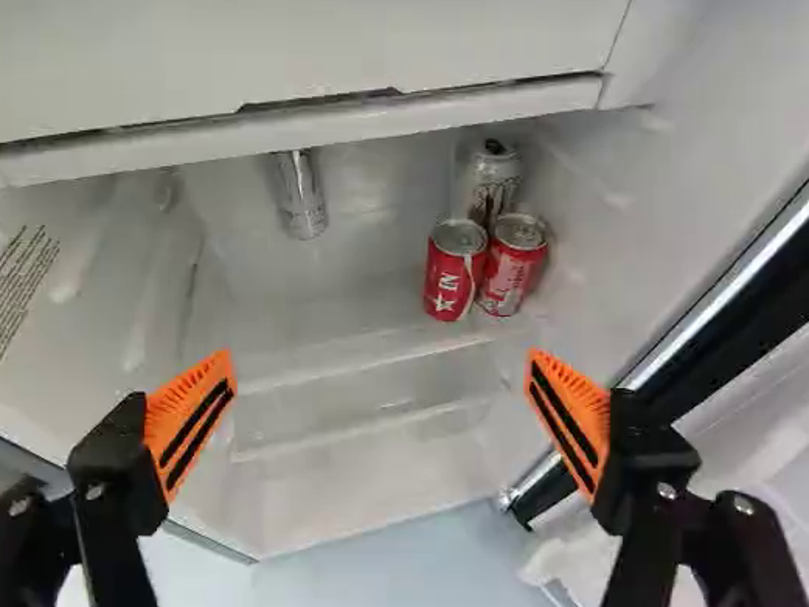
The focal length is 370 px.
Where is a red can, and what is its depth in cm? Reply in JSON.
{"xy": [457, 244], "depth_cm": 34.5}
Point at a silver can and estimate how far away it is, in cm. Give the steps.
Position in the image: (302, 205)
Endpoints: (277, 198), (321, 190)
Apparent span = √((321 - 277)² + (198 - 190)²) = 45 px
Real span ≈ 5.4 cm
Depth = focal length × real span / apparent span = 370 × 5.4 / 45 = 44.4 cm
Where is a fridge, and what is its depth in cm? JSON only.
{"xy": [93, 62], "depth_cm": 15.1}
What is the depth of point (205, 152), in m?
0.199
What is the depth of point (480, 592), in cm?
55.0
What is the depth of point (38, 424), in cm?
19.9
